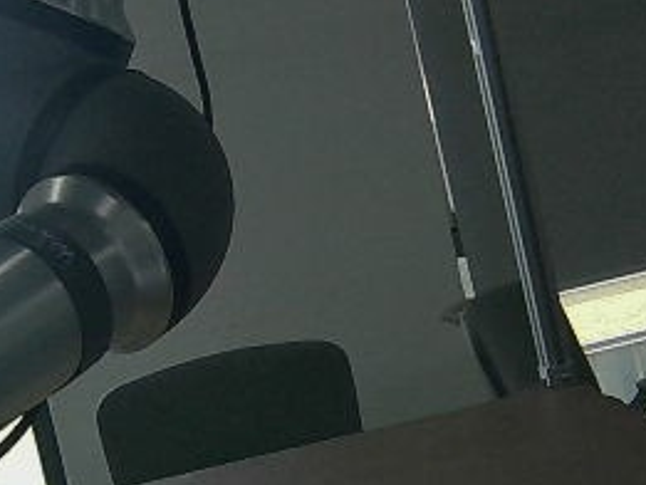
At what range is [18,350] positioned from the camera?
0.481m

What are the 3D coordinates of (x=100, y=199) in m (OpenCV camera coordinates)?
(-0.107, -0.021, 0.548)

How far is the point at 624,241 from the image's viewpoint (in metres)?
2.687

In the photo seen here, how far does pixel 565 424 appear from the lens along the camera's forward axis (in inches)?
47.75

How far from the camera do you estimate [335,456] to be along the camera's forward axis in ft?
4.159

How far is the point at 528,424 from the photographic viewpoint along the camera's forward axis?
4.074 feet

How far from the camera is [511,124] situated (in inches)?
53.91

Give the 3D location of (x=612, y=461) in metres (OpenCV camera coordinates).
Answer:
(0.254, 0.195, 1.068)

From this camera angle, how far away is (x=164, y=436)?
6.004 ft

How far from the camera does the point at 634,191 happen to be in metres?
2.683

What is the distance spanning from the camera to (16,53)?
616mm

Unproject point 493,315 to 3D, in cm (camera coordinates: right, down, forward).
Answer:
(26.8, 11.7, 189.6)
